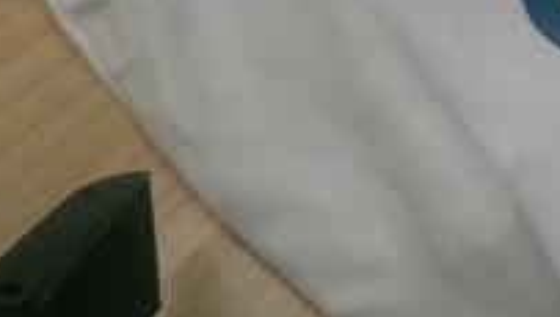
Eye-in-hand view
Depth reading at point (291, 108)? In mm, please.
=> About 132 mm.
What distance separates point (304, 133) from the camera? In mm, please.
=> Its depth is about 129 mm.
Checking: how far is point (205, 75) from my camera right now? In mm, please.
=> It's 136 mm away.
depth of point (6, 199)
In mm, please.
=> About 127 mm from the camera.
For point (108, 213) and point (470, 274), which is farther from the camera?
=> Probably point (470, 274).
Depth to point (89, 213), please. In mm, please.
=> 80 mm.
